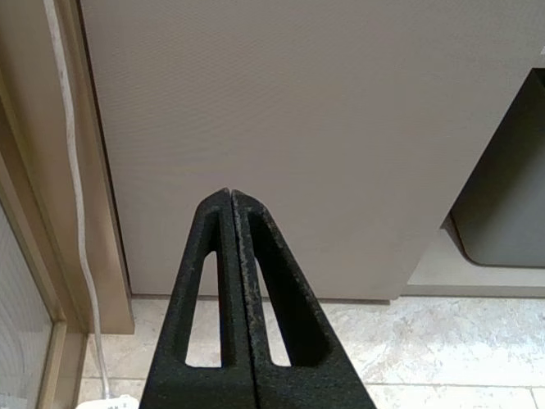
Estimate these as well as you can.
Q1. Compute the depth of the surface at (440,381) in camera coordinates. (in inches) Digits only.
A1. 31

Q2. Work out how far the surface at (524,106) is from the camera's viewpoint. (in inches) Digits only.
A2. 29

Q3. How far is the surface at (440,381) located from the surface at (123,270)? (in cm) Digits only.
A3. 48

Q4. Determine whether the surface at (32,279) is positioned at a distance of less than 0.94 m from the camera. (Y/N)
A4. Y

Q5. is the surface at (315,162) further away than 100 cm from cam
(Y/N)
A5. N

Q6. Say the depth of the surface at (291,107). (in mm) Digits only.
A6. 543

